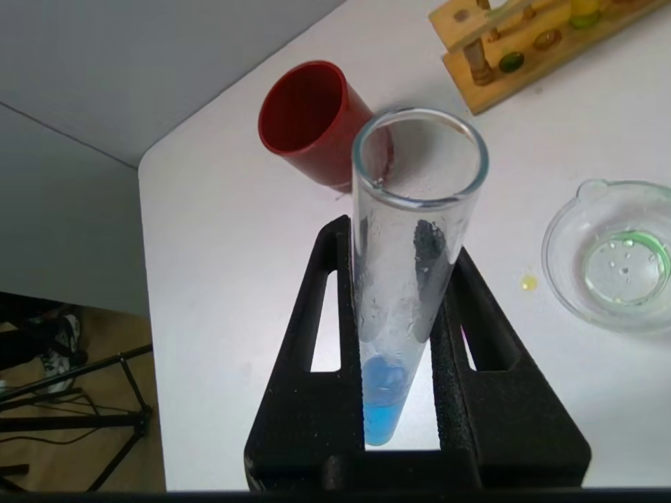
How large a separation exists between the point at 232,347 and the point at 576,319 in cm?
29.8

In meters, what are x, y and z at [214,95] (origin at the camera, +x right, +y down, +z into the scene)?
(-0.149, -0.194, 0.562)

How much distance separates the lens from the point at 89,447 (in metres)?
1.709

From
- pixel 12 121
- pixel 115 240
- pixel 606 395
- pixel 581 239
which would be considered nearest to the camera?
pixel 606 395

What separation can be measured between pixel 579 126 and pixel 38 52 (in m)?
0.502

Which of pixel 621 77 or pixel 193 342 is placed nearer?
pixel 621 77

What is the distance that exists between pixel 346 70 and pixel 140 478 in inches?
61.52

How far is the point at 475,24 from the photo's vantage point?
0.292m

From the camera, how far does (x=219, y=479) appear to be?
39.9 centimetres

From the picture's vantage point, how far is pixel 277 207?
46.0 cm

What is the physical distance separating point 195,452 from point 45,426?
3.794 feet

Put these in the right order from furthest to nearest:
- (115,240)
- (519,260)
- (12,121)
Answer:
(115,240) > (12,121) > (519,260)

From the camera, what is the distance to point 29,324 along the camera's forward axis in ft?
5.490

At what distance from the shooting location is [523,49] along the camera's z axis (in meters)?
0.354

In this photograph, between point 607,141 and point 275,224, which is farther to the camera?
point 275,224

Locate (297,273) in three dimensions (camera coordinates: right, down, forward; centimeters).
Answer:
(-3.5, 2.0, 42.2)

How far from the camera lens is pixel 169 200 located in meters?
0.555

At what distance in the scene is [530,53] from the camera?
13.81 inches

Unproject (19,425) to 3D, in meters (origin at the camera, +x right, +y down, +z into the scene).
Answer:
(-0.848, 0.467, 1.233)

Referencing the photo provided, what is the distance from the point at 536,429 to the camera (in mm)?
69

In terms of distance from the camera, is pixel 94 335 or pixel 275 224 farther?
pixel 94 335

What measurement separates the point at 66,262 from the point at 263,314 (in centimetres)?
54.4

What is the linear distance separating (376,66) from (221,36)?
178mm
